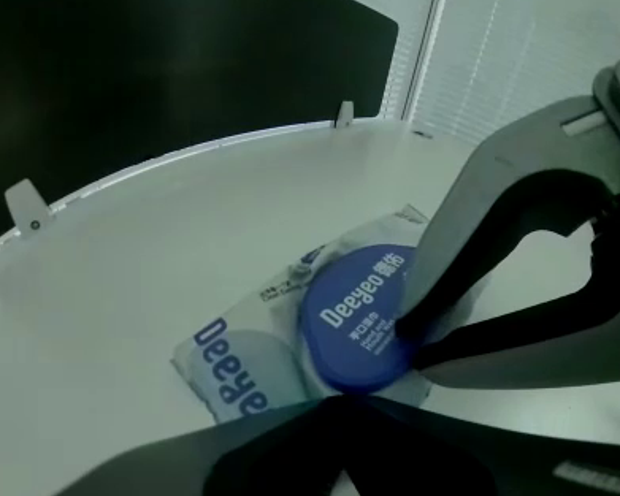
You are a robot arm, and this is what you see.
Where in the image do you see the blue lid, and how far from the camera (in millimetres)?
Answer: column 351, row 314, 111 mm
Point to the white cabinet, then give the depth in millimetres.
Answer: not in the image
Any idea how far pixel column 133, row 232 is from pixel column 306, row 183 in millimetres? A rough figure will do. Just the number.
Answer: 183
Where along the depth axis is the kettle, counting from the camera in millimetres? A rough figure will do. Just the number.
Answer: kettle not visible
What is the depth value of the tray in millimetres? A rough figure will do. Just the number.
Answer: tray not visible
